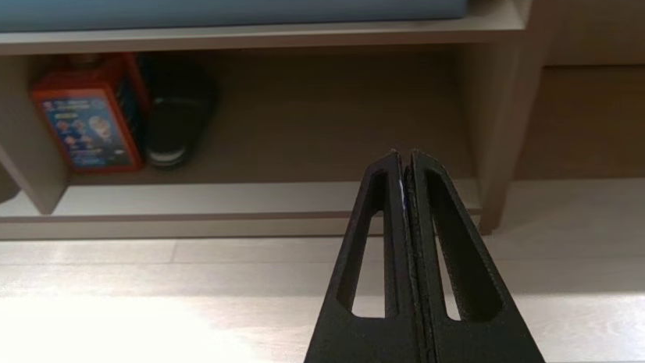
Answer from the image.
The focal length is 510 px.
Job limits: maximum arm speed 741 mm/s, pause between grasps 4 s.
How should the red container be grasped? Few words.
Gently, by its sides, keeping it upright.
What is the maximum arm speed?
The maximum arm speed is 741 mm/s.
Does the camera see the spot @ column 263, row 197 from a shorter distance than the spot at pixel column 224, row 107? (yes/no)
yes
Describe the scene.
A black two-fingered gripper points toward a low, light wood-toned shelf standing on a pale floor. On the left of the shelf are a red container with a blue printed label and a dark object beside it, while the rest of that compartment is empty. Bright light falls across the floor at the lower left.
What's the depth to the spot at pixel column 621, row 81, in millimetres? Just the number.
1162
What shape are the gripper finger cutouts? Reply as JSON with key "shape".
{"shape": "elongated, tapering"}
